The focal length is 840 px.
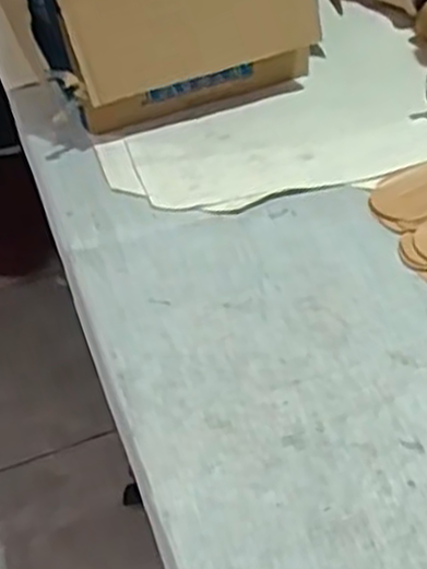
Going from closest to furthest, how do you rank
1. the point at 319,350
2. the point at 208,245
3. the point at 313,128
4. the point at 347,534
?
the point at 347,534, the point at 319,350, the point at 208,245, the point at 313,128

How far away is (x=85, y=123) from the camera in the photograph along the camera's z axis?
83.8 cm

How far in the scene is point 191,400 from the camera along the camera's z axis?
2.173 feet

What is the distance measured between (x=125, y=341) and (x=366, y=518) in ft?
0.797

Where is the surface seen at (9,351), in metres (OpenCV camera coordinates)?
(-0.369, 0.124, 1.568)

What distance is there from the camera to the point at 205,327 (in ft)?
2.316

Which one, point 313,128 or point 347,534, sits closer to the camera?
point 347,534

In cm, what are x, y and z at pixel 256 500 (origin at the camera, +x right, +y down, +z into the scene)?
(3.1, 15.8, 60.6)

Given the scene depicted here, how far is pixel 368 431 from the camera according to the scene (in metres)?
0.631

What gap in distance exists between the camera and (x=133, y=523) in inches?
53.90

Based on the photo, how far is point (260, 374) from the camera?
67.6 cm

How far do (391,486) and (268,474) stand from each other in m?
0.092

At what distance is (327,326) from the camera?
69.9cm

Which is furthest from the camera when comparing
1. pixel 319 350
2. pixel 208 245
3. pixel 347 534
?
pixel 208 245

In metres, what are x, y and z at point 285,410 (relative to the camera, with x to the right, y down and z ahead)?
(0.057, 0.099, 0.652)

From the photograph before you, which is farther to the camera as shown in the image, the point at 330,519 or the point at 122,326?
the point at 122,326

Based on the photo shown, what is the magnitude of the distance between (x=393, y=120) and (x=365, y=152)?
5.2 centimetres

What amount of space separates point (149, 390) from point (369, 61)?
0.457 metres

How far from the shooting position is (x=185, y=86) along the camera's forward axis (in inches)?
33.10

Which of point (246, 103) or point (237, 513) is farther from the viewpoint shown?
point (246, 103)

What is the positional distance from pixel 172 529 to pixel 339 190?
35.7 cm

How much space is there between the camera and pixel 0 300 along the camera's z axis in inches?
65.27

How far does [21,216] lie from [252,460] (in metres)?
1.182
